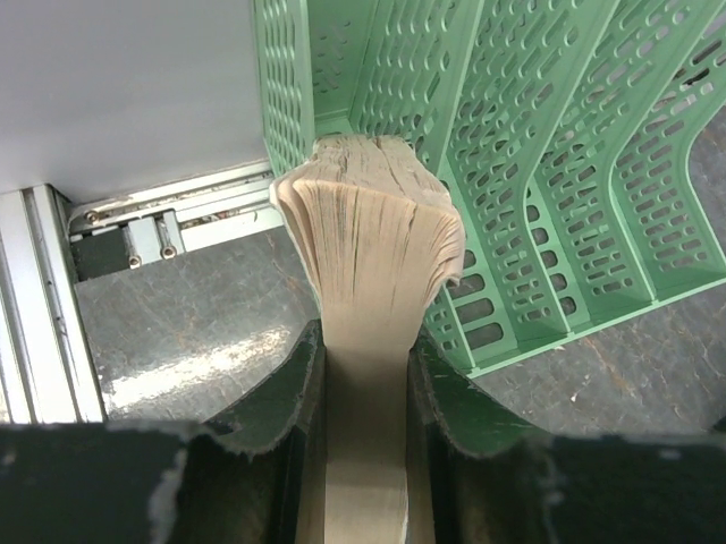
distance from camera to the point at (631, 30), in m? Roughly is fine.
0.32 m.

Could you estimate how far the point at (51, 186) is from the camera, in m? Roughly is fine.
Roughly 0.42 m from the viewpoint.

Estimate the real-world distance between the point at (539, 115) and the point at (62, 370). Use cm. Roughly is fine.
I get 40 cm.

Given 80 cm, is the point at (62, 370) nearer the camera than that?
Yep

